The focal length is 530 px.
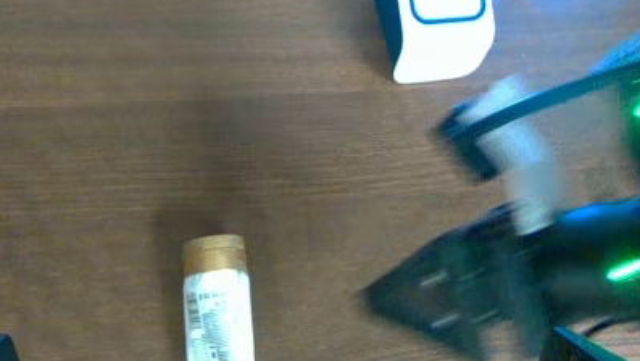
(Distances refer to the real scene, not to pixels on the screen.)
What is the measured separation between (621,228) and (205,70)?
36.4 cm

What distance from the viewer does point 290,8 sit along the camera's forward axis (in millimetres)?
520

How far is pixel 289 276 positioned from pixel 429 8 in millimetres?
261

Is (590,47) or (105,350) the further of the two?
(590,47)

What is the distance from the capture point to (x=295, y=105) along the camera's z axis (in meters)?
0.485

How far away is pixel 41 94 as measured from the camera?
0.442m

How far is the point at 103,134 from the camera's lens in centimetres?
44.0

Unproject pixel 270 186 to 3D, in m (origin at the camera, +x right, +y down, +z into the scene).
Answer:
(-0.044, 0.005, 0.454)

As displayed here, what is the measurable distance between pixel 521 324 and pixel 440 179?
249 millimetres

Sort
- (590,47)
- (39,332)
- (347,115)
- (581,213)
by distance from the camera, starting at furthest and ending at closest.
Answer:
(590,47), (347,115), (39,332), (581,213)

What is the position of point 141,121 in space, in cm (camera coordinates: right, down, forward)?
(-15.8, -5.2, 45.1)

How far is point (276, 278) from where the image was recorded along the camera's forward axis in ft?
1.404

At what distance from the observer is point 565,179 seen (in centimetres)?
51.2

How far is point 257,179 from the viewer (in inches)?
17.84

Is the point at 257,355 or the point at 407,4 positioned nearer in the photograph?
the point at 257,355

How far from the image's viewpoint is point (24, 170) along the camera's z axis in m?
0.417

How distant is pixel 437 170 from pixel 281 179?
0.145m

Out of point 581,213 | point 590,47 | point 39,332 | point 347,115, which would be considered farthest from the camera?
point 590,47

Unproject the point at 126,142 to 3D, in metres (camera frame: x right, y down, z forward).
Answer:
(-0.167, -0.033, 0.442)

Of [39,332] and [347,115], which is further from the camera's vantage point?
[347,115]

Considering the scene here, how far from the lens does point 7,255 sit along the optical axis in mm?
392

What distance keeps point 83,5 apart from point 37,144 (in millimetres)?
146

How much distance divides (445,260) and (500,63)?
353 mm
